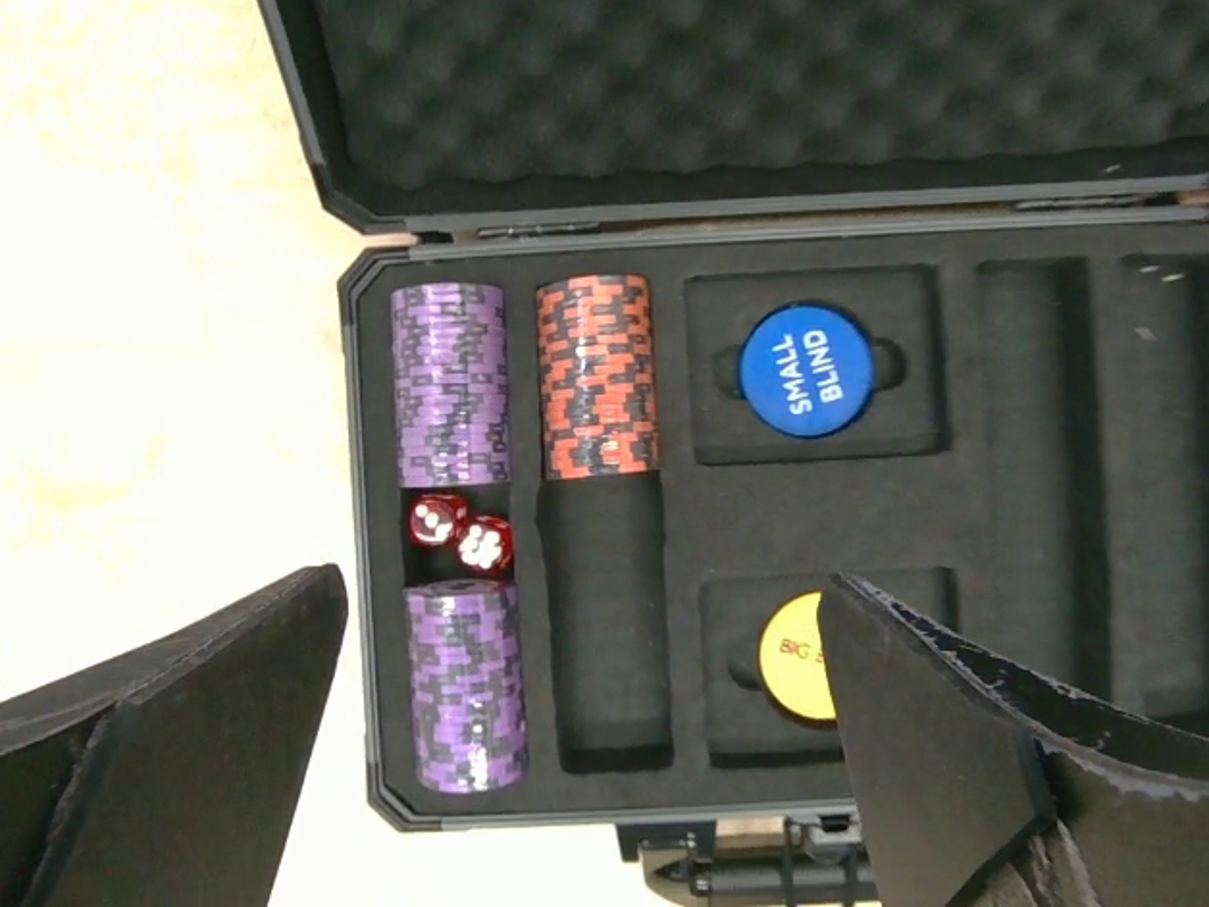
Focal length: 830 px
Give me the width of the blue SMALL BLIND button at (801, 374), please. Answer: ~50 mm
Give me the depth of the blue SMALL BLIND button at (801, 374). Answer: ~308 mm
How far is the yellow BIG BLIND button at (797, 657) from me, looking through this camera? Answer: ~308 mm
